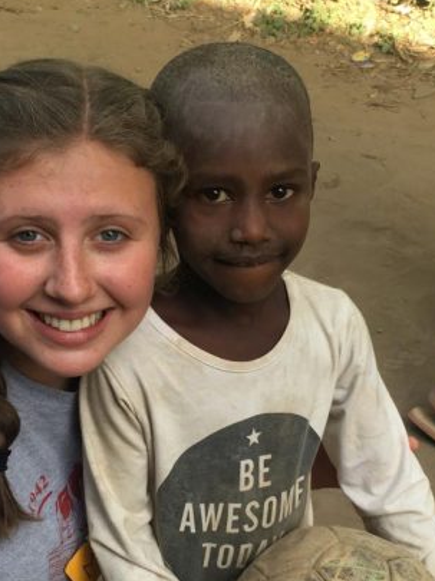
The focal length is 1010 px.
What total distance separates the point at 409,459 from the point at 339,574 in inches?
15.1

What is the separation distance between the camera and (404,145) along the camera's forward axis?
560 centimetres

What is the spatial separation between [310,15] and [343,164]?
1998 millimetres

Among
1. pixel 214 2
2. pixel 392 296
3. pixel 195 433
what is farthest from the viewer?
pixel 214 2

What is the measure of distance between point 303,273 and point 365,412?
2.51 meters

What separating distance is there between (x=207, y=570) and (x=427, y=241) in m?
3.18

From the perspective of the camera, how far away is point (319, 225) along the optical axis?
189 inches

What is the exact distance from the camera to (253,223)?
1.66 meters

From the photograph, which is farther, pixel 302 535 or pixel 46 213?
pixel 302 535

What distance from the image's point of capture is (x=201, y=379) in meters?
1.69

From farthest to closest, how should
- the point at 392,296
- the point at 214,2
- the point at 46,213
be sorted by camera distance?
the point at 214,2 > the point at 392,296 > the point at 46,213

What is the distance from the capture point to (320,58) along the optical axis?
21.7 ft

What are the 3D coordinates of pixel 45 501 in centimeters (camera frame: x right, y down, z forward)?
(-28, 34, 161)

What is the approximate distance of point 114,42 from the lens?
669 cm

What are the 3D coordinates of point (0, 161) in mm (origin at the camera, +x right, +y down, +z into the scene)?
(-311, -185, 1442)

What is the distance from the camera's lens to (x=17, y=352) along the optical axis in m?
1.59

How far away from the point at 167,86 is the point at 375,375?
672 mm

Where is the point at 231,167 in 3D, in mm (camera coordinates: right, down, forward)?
(23, -201, 1653)

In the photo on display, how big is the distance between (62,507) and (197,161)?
0.62 m

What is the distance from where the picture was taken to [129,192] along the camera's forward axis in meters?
1.50

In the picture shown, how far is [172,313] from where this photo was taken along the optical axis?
5.73 ft

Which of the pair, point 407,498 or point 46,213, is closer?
point 46,213
